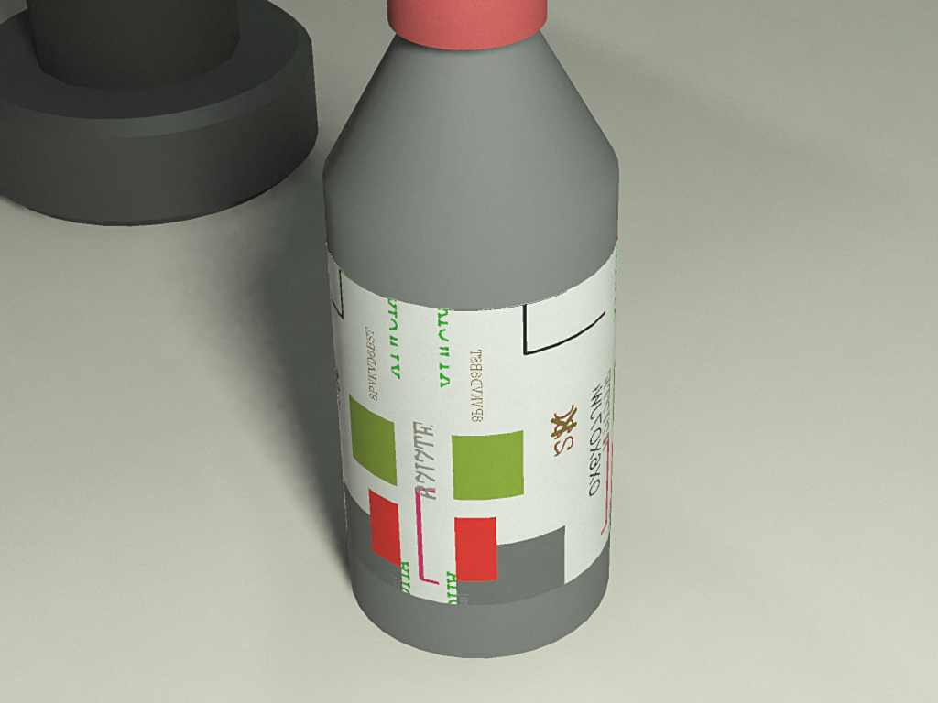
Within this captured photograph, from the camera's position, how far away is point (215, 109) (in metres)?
0.565

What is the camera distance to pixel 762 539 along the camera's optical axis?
1.484ft

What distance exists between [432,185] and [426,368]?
38 millimetres

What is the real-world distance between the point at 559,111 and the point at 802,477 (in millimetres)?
141

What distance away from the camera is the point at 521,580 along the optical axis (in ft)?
1.347

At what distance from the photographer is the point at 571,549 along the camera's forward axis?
41.4 centimetres

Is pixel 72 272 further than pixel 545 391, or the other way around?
pixel 72 272

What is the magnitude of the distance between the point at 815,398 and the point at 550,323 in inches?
5.54

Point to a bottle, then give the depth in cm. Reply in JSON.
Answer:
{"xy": [474, 333], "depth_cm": 37.5}

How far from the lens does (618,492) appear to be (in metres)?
0.468

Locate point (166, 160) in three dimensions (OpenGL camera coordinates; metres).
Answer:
(-0.086, 0.054, -0.563)

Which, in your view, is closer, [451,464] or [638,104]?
[451,464]

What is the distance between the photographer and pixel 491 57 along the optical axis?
361 millimetres

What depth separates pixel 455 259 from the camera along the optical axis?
36.6cm

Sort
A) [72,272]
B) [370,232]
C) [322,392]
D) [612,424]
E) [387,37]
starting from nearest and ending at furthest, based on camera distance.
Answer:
[370,232]
[612,424]
[322,392]
[72,272]
[387,37]

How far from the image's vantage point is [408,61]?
0.366m

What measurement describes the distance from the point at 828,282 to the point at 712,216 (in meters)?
0.047

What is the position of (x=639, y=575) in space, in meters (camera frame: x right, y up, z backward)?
(0.038, -0.050, -0.443)
